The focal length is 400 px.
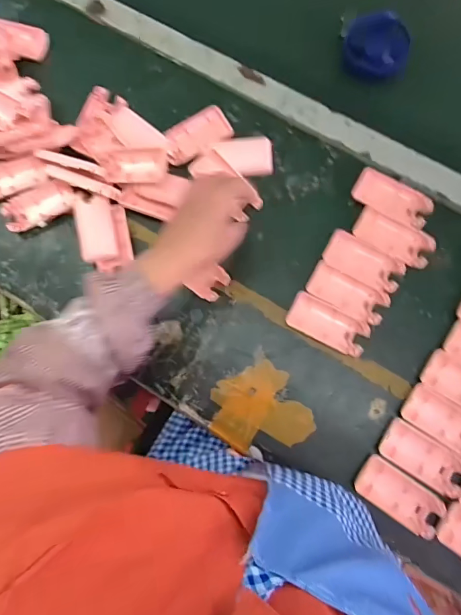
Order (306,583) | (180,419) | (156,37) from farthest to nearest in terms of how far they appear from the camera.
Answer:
(156,37) → (180,419) → (306,583)

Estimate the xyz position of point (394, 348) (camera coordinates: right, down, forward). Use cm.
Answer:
(20.3, 5.1, 48.3)

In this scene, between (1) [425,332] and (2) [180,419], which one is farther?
(2) [180,419]

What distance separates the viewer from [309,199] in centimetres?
52.0

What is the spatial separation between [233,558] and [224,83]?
1.880 feet

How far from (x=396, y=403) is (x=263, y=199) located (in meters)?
0.300

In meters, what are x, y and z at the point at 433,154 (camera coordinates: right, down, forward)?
(0.561, -0.421, 1.081)

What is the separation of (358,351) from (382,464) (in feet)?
0.423

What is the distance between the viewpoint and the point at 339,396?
0.474 m

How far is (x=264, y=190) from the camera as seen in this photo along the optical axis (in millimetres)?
534

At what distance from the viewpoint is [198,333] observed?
1.640 ft

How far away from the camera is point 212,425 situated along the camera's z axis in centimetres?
47.6

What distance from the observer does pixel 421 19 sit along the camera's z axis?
907mm

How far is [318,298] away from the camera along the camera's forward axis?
48.7cm

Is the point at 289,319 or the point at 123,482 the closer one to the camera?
the point at 123,482

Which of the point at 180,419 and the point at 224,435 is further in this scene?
the point at 180,419

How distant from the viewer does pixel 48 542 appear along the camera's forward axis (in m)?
0.179

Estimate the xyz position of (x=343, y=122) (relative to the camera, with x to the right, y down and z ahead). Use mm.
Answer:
(152, -248, 534)

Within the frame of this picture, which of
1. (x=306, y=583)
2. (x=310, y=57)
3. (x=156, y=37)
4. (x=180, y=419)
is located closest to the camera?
(x=306, y=583)

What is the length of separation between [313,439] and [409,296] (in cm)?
21.1

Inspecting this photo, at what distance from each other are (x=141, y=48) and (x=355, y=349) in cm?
52.1

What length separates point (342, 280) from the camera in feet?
1.602

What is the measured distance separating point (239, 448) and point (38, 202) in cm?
41.8
